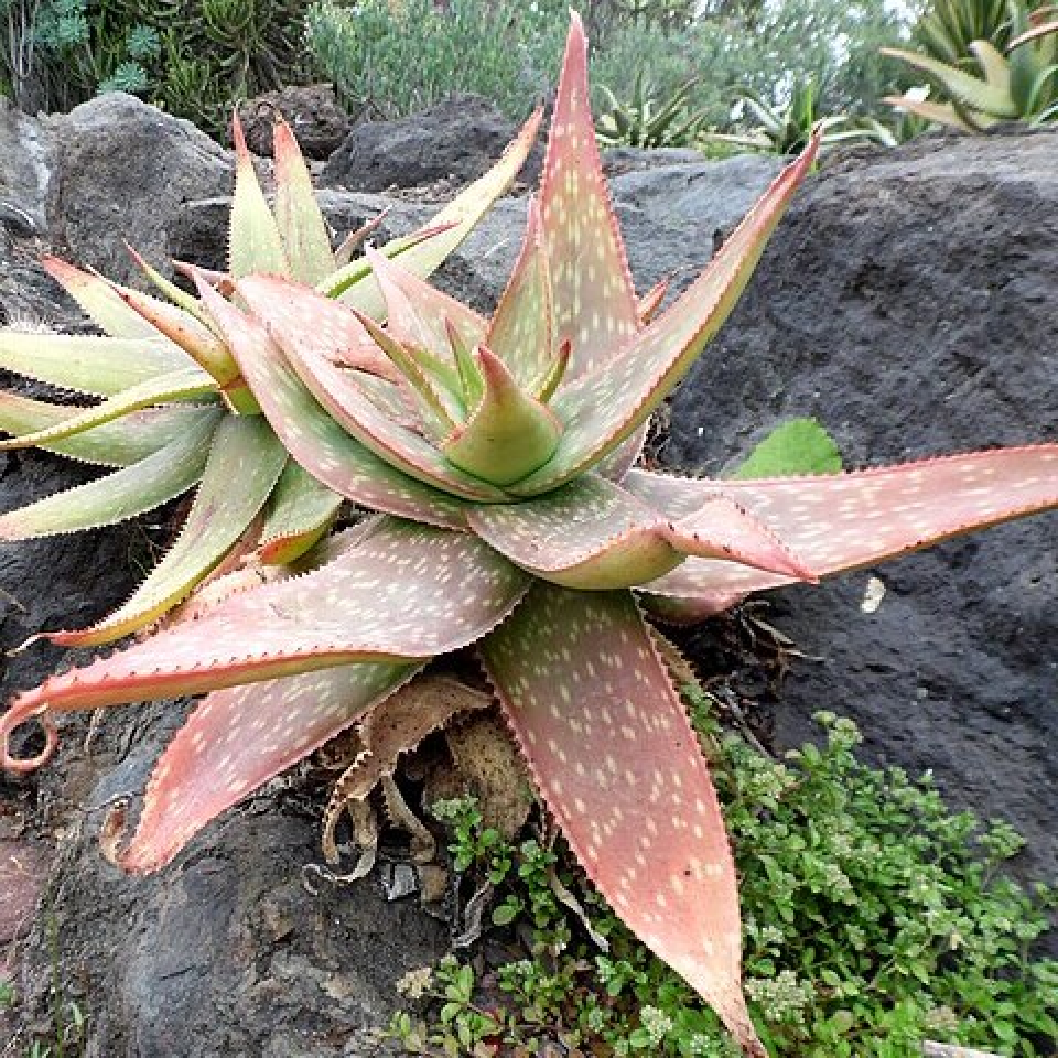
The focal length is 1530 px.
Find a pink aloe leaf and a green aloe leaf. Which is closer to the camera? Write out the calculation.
Pink aloe leaf: at (585, 228), depth ≈ 89.1 cm
Green aloe leaf: at (309, 624), depth ≈ 76.3 cm
Compare the depths: 76.3 < 89.1
Closer to the camera: green aloe leaf
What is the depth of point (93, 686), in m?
0.694
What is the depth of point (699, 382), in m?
1.046
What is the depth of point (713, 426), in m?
1.029
